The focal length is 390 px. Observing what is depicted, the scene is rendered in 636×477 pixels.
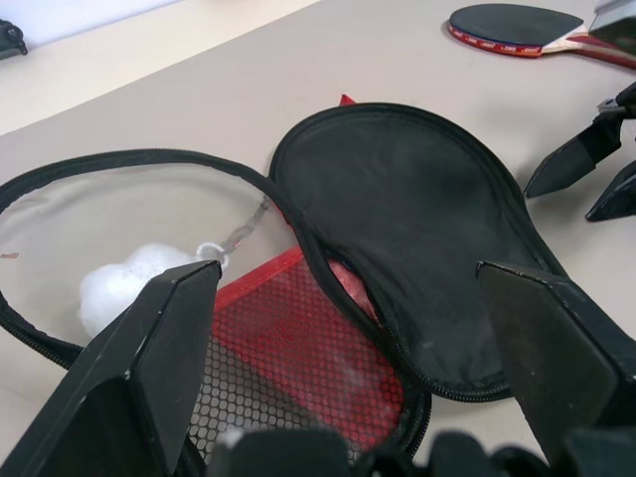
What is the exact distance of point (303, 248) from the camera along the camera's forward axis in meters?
0.208

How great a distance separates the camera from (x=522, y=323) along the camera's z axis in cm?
8.1

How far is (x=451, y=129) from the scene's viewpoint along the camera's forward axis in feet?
0.979

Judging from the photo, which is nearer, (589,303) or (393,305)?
(589,303)

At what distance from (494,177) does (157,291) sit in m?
0.251

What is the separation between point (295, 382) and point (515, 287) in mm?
108

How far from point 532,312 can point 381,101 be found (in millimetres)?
307

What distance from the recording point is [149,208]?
9.26 inches

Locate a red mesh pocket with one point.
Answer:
[299, 348]

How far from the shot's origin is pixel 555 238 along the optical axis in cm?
25.8

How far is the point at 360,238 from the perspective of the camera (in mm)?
232

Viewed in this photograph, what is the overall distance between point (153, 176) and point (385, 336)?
179 millimetres

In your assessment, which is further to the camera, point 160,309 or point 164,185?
point 164,185

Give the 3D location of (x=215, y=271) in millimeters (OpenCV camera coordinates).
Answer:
(-27, 8, 100)

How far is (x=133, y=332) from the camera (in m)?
0.064

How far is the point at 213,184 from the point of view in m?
0.255

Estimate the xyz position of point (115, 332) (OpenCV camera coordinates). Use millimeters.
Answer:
(-34, 15, 64)
